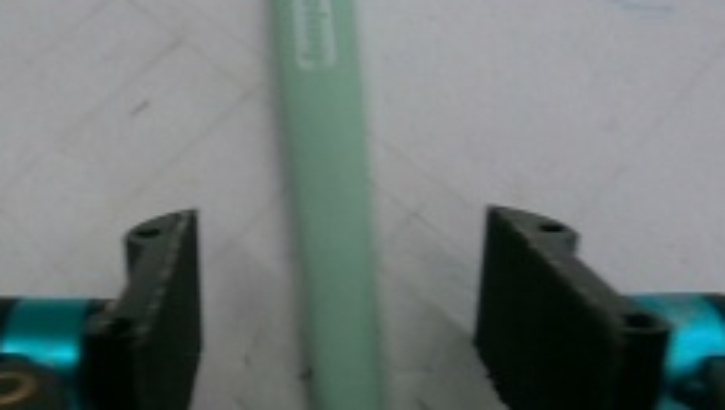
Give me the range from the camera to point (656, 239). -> 11.7 cm.
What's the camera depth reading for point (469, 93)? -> 12.9 cm.
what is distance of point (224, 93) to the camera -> 12.8 cm.
